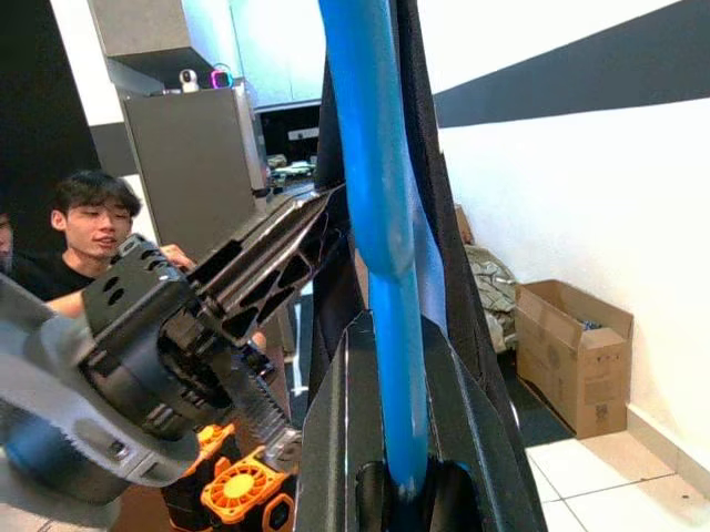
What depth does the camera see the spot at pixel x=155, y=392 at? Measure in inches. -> 5.6 in
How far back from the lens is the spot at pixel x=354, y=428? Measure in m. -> 0.068 m
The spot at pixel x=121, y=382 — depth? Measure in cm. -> 13.8 cm
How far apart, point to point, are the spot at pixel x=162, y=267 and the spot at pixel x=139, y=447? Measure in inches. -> 2.2 in
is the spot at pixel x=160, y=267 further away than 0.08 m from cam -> Yep
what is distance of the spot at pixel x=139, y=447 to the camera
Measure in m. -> 0.137 m
